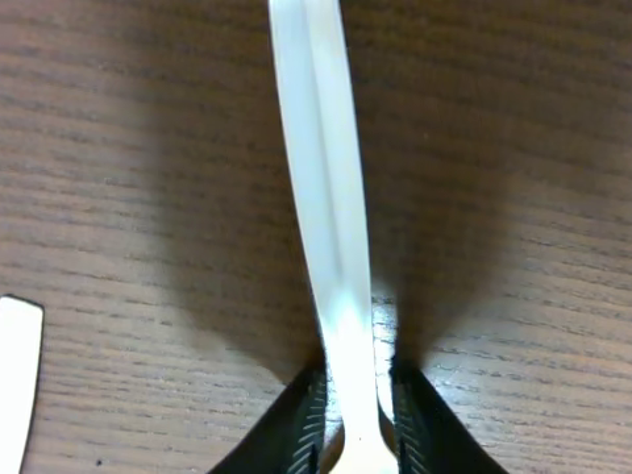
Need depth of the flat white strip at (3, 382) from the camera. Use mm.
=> around 100 mm
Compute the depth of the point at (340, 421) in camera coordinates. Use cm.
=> around 9.6 cm
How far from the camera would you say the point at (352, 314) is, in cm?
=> around 8.2 cm
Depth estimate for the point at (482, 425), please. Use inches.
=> around 3.8 in
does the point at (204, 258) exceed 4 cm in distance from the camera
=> yes
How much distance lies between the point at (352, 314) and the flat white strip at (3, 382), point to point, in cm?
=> around 8.0 cm
